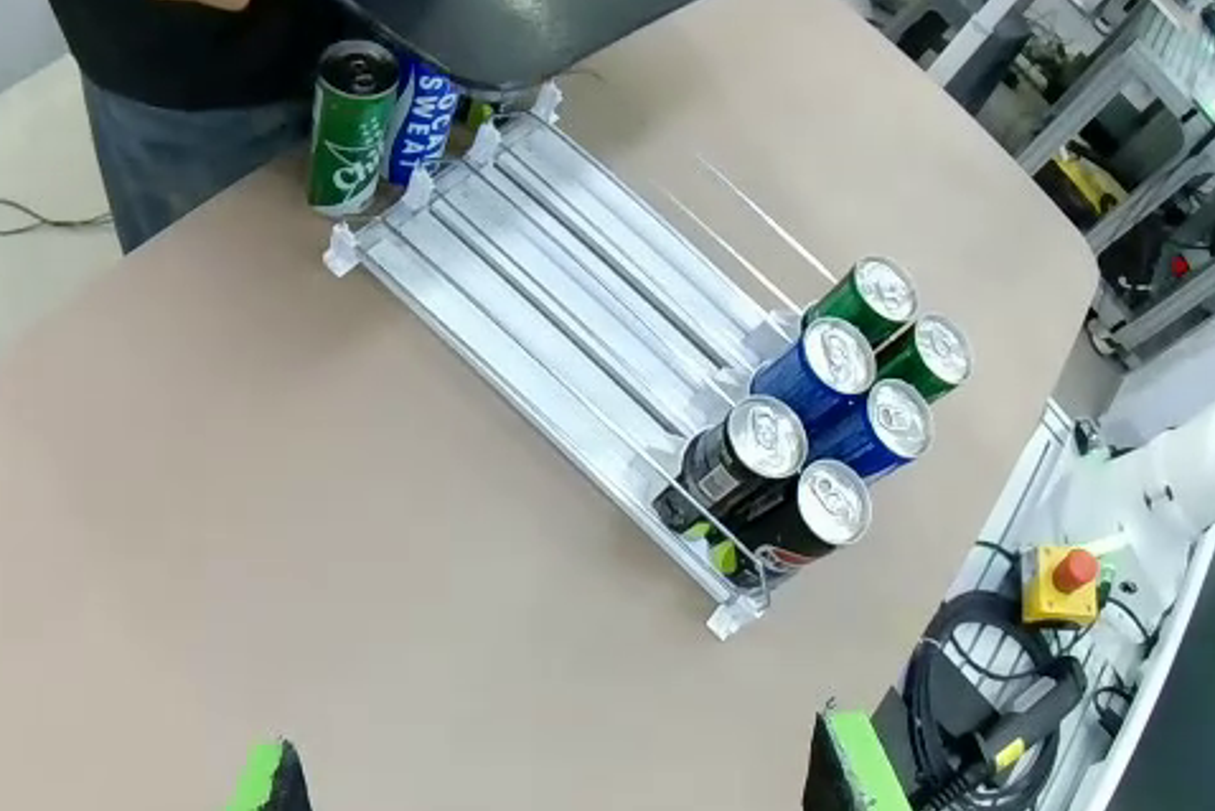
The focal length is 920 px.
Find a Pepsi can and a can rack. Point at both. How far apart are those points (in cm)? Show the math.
Pepsi can: pixel (827, 367), depth ≈ 52.4 cm
Can rack: pixel (545, 270), depth ≈ 65.8 cm
Difference across the image ≈ 18.4 cm
Depth difference = 65.8 - 52.4 = 13.4 cm
Total distance = sqrt(difference across the image^2 + depth difference^2) = sqrt(18.4^2 + 13.4^2) = 22.8 cm
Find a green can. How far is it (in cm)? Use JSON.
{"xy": [357, 74], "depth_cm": 53.0}
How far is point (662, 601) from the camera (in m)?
0.602
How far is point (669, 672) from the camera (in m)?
0.587
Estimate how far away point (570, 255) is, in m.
0.670
